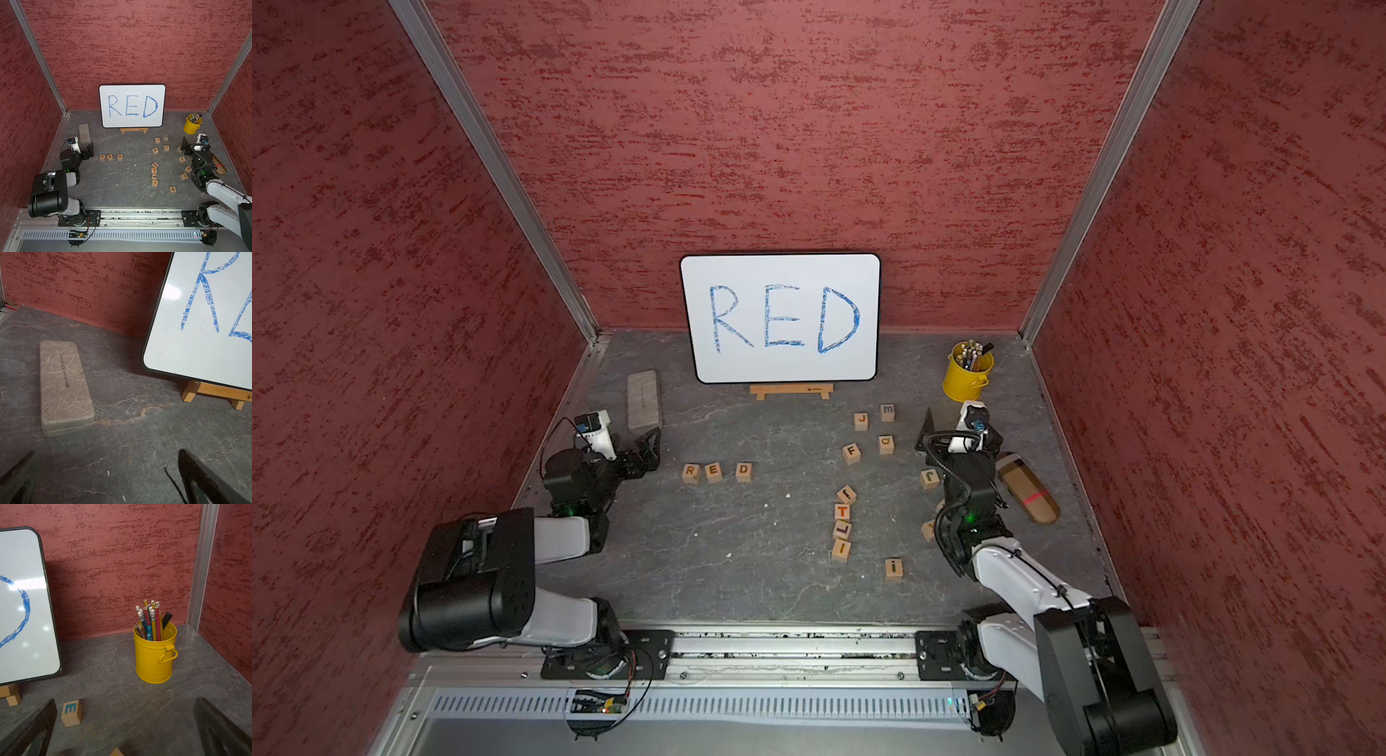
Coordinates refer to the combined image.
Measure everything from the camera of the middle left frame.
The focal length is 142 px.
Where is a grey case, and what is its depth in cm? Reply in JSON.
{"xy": [64, 387], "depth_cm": 19.8}
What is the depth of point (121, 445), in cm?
20.3
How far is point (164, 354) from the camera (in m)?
0.256
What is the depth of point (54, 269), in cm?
36.5
